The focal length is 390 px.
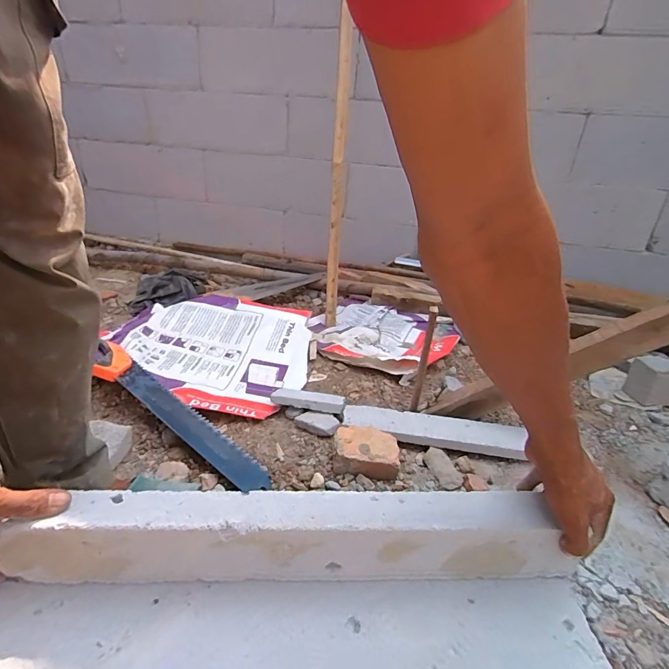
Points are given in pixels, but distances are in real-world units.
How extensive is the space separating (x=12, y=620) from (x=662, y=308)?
3.020 feet

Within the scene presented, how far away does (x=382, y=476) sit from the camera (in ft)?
2.122

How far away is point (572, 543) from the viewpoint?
39.6cm

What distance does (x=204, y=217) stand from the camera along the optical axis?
1710mm

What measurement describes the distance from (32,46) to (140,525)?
1.394 feet

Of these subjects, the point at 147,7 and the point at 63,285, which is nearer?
the point at 63,285

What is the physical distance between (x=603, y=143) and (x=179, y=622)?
1.874 m

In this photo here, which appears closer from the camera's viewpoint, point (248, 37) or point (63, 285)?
point (63, 285)

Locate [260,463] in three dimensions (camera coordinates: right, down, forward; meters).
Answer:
(-0.127, 0.221, 0.675)

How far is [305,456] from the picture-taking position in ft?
2.254

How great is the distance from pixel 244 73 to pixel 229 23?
0.156 metres

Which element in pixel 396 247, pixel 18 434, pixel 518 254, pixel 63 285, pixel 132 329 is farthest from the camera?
pixel 396 247

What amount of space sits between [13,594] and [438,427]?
619 mm

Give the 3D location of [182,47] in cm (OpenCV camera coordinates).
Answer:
(-57.3, -107.9, 148.3)

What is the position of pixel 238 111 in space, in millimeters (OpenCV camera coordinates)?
(-373, -866, 1528)

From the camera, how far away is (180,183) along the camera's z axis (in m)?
1.697

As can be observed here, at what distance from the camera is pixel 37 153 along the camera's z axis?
33.4cm

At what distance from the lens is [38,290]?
379 millimetres

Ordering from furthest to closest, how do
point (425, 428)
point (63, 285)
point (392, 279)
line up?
point (392, 279)
point (425, 428)
point (63, 285)

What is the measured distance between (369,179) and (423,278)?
0.480 metres

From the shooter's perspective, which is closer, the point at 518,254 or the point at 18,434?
the point at 518,254

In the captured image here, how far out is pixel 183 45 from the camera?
1479mm

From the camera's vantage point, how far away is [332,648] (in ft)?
1.201
